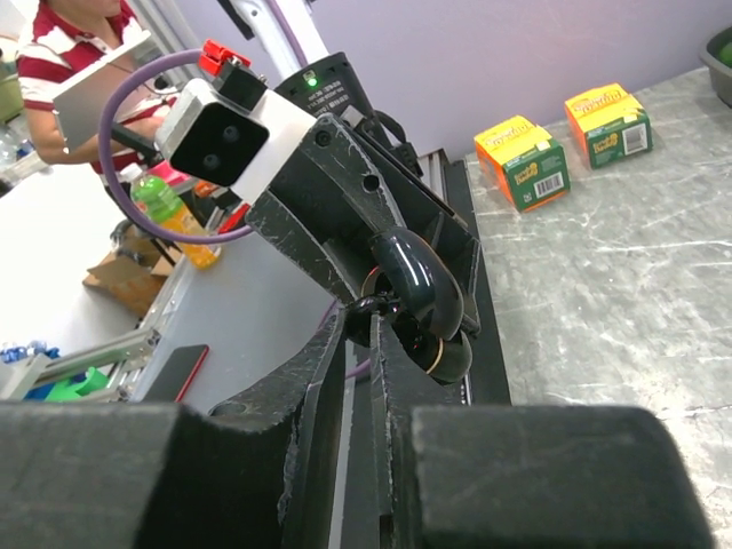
1. Which is closest to the camera between the point at (318, 313) and the point at (365, 82)?
The point at (318, 313).
2. What's the distance to the point at (501, 339) from the camera position?
45.4 cm.
3. what is distance of the point at (567, 348) to the camera
41.3 cm.
4. How far away from the viewer does the point at (97, 386) sit?
71.8 cm.
5. Checking: how far is the point at (355, 116) from my camera right now?
22.9 cm.
6. How much distance lies between the point at (649, 267) and the point at (97, 386), point to point?
79.2 cm.
7. the depth at the point at (649, 267)?
43.6 cm.
